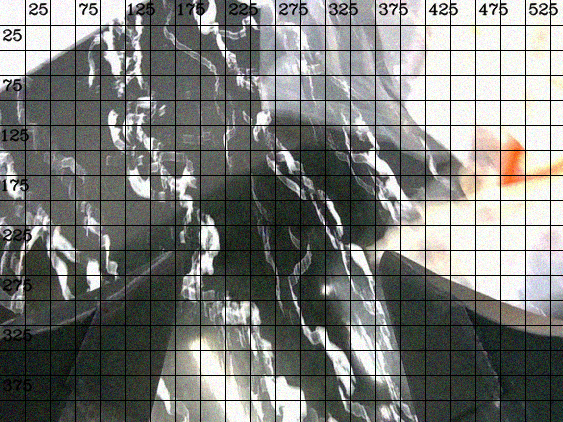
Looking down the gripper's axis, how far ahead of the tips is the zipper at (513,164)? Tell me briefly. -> 8.8 cm more.
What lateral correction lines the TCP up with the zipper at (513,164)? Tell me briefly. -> 15.3 cm right or so.
